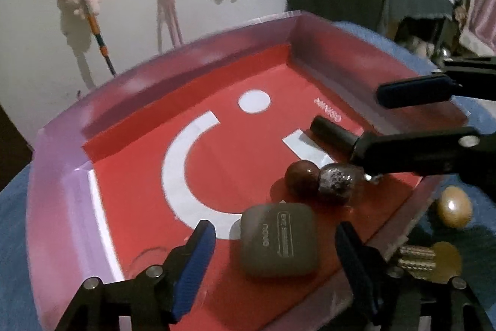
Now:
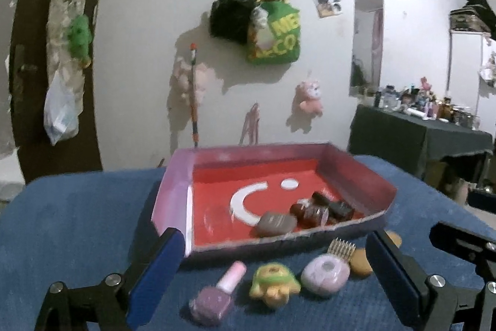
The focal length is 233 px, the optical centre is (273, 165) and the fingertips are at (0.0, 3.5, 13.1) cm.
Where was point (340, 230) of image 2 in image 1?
[405, 225]
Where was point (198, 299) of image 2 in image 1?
out of view
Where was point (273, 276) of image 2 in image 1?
out of view
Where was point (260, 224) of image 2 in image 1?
[248, 253]
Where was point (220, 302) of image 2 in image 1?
out of view
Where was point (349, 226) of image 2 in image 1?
[419, 212]
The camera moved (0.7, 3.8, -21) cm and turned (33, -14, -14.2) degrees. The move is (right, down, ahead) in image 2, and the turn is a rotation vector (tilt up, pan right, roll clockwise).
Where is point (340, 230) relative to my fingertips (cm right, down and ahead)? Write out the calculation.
Match in image 1: (405, 225)
Lens distortion: large, but it has little effect on this depth
Corrected for the turn = (405, 225) rotated by (-33, 14, 14.2) degrees = (551, 556)
Parallax in y = 556 - 230 = 326 px
Pixels from centre = 556 - 165 = 391 px
Depth = (focal length × move down - pixels from centre × move ahead) / parallax = (233 × 3.8 - 391 × (-21)) / 326 = (885.4 - (-8211)) / 326 = 9096.4 / 326 = 27.9 cm
Right of the camera ≈ 8.4 cm
Down from the camera ≈ 8.2 cm
Offset = (right, down, depth) - fingertips = (8.4, 8.2, 27.9) - (0.0, 3.5, 13.1) = (8.4, 4.7, 14.8) cm
Would the fingertips close on that exact spot? no
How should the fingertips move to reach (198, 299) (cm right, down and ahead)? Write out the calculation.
Match in image 1: out of view, so can't triangulate
Estimated depth ≈ 17.7 cm
Right of the camera ≈ -6.8 cm
Down from the camera ≈ 12.1 cm
Offset = (right, down, depth) - fingertips = (-6.8, 12.1, 17.7) - (0.0, 3.5, 13.1) = (-6.8, 8.6, 4.6) cm
Would the fingertips close on that exact spot? no
